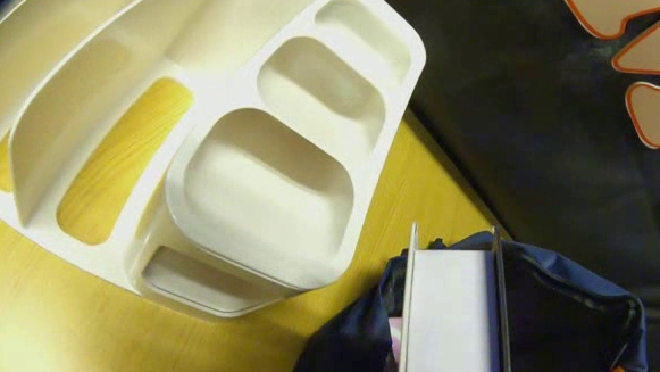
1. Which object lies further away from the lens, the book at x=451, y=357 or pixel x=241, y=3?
Pixel x=241, y=3.
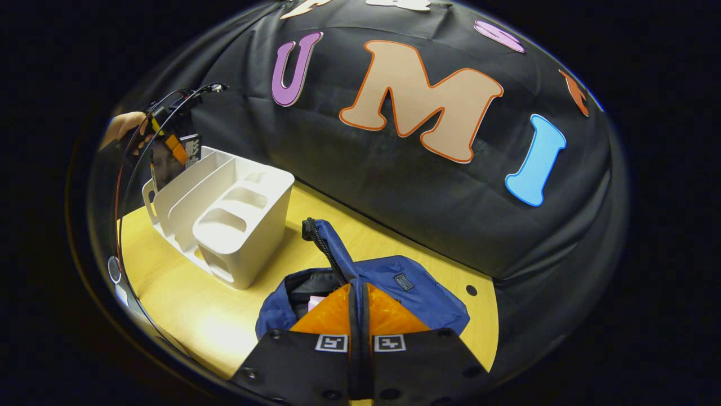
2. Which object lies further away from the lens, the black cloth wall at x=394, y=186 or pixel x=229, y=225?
The black cloth wall at x=394, y=186.
